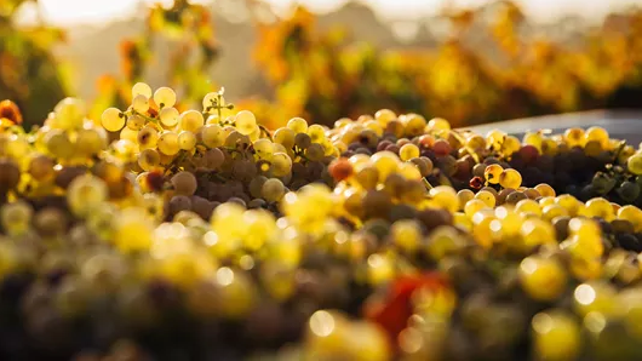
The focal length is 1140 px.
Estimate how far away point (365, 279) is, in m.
0.323
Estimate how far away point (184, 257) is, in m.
0.298
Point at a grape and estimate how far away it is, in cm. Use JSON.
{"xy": [543, 278], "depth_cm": 31.8}
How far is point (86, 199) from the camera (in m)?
0.338
